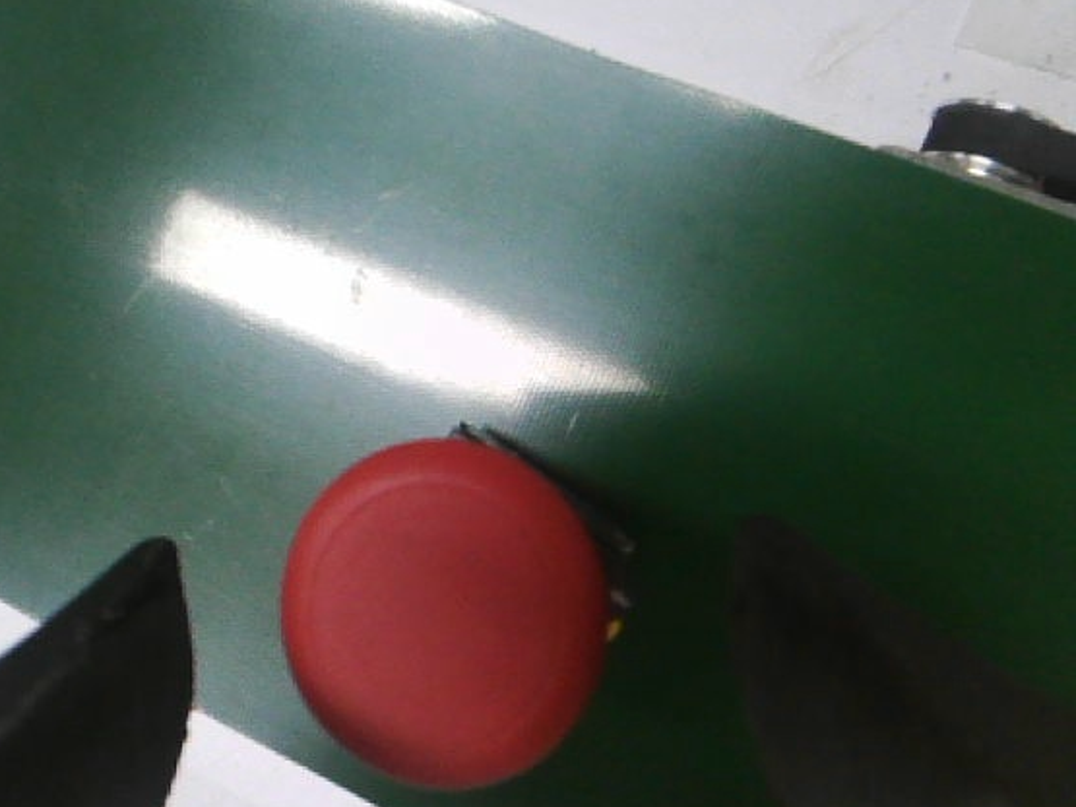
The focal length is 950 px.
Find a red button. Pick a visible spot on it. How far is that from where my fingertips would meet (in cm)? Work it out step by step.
Where the fingertips would meet: pixel (473, 604), depth ≈ 11.7 cm
Red button: pixel (444, 586), depth ≈ 11.6 cm
Ahead = object depth - fingertip depth = 11.6 - 11.7 = -0.1 cm
Right of the fingertips ≈ -0.4 cm
Down from the fingertips ≈ -0.2 cm
Distance = sqrt(ahead^2 + right^2 + down^2) = sqrt((-0.1)^2 + (-0.4)^2 + (-0.2)^2) = 0.5 cm
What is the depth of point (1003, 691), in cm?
7.6
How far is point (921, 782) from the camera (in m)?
0.074
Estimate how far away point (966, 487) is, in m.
0.170
